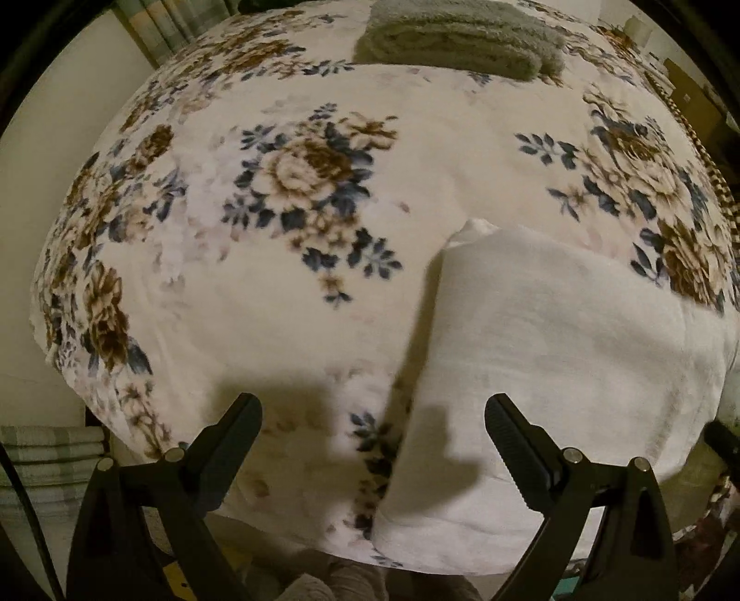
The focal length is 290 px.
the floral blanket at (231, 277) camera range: 21.6 centimetres
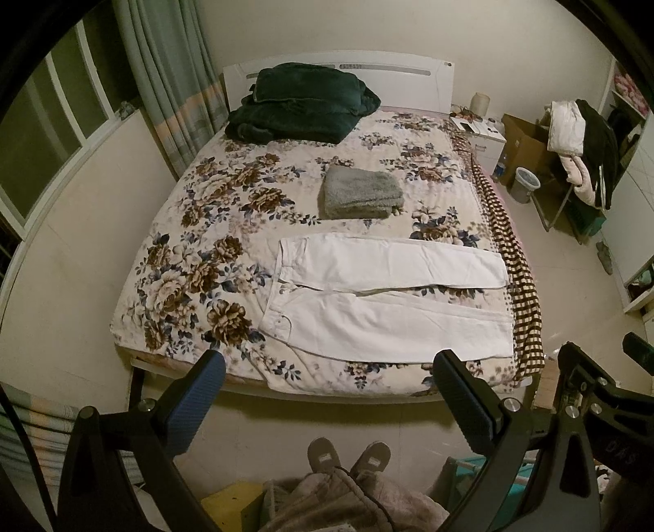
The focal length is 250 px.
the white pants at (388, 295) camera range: 72.2 centimetres
